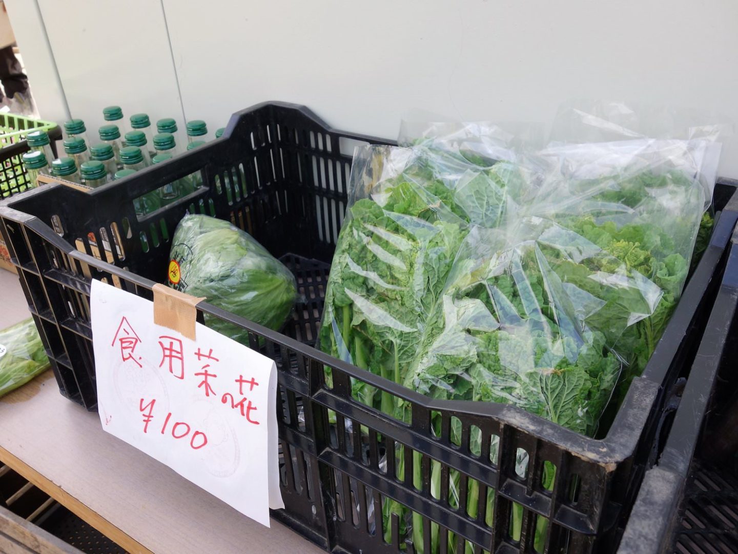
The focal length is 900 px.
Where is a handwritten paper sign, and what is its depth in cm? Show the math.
Position in the image: (188, 402)
Opposite edges: (90, 293), (283, 506)
Size in the image = √((283 − 90)² + (506 − 293)²) = 287 px
Actual size ≈ 27.7 cm
Distance = focal length × actual size / size in the image = 900 × 27.7 / 287 = 86.9 cm
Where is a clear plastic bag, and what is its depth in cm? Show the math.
Position in the image: (387, 263)
Opposite edges: (363, 401), (409, 149)
Size in the image = √((409 − 363)² + (401 − 149)²) = 256 px
Actual size ≈ 26.4 cm
Distance = focal length × actual size / size in the image = 900 × 26.4 / 256 = 92.8 cm
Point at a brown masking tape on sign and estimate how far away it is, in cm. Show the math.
Position in the image: (175, 310)
Opposite edges: (152, 287), (194, 339)
Size in the image = √((194 − 152)² + (339 − 287)²) = 67 px
Actual size ≈ 6.2 cm
Distance = focal length × actual size / size in the image = 900 × 6.2 / 67 = 83.3 cm
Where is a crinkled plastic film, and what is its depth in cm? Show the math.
Position in the image: (231, 274)
Opposite edges: (175, 231), (287, 317)
Size in the image = √((287 − 175)² + (317 − 231)²) = 141 px
Actual size ≈ 16.2 cm
Distance = focal length × actual size / size in the image = 900 × 16.2 / 141 = 103.4 cm
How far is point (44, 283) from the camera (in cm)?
94.7
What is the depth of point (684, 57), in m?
0.899
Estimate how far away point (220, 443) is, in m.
0.854
